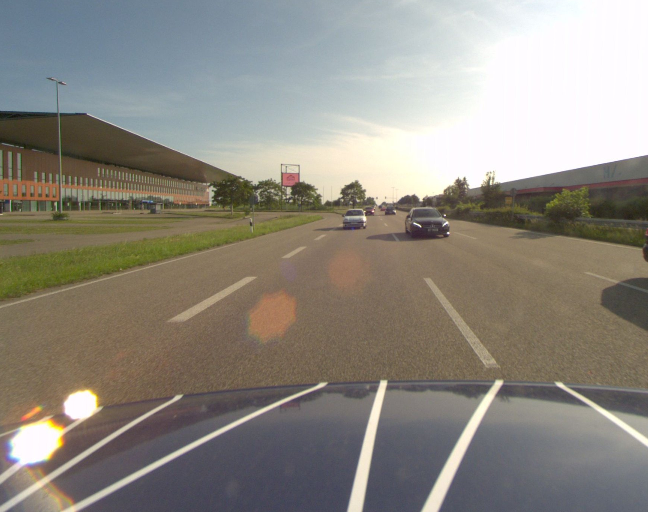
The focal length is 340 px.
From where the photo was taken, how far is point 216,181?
7456cm

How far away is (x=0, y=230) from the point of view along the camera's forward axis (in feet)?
124

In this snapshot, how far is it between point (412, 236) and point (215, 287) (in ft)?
40.0

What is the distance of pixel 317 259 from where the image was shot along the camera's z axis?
1145cm

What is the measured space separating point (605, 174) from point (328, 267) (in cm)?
6576

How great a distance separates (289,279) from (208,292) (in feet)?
5.73

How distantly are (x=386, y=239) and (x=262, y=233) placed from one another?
8.63 meters

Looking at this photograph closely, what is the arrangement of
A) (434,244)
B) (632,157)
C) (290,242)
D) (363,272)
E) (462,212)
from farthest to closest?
(632,157), (462,212), (290,242), (434,244), (363,272)

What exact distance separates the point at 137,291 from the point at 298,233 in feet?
49.8

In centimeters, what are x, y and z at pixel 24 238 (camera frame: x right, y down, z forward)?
(-2183, -164, 3011)

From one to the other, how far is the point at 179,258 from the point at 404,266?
8178mm

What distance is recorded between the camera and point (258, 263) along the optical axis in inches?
439

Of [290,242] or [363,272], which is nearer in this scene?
[363,272]

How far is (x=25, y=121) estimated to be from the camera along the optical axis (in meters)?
82.6

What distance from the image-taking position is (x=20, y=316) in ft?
22.8

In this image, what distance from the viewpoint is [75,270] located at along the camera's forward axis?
11.9m

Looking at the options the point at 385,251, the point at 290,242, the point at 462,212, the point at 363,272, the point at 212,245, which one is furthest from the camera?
the point at 462,212

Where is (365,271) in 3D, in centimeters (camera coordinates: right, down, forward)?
(114, 38, 892)

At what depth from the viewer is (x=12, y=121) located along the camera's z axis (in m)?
81.8

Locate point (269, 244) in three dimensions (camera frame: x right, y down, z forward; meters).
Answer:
(-2.35, -0.61, 16.88)

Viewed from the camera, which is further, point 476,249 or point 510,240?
point 510,240

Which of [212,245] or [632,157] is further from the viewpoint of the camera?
[632,157]

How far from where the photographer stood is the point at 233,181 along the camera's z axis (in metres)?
75.7
